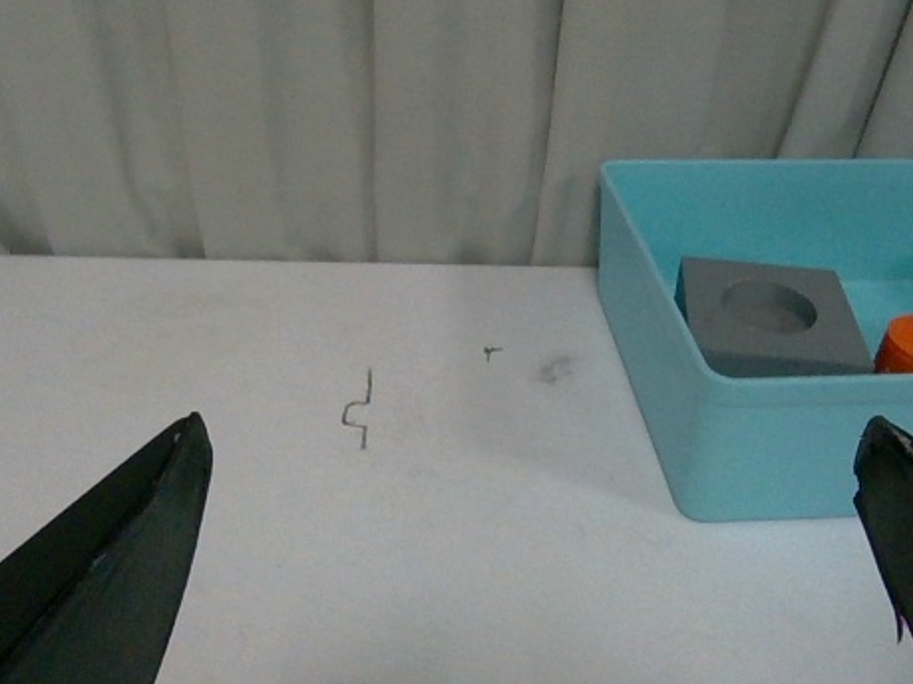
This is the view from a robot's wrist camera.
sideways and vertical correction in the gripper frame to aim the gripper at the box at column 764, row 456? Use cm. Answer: 14.5 cm right / 20.3 cm down
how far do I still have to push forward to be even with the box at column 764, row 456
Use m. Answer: Approx. 0.204 m
